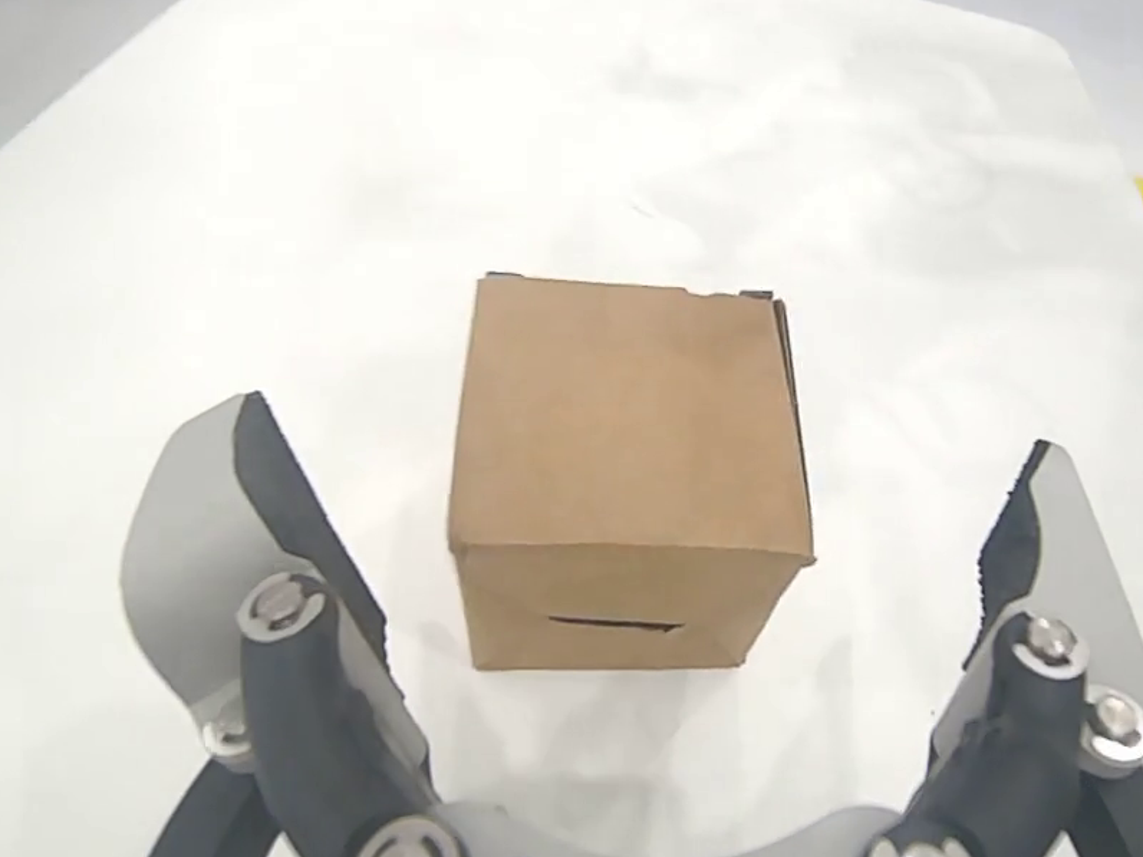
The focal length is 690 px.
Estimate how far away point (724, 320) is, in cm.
17.8
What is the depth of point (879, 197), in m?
0.372
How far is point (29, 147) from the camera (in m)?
0.299
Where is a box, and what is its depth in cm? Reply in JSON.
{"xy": [631, 520], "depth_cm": 14.1}
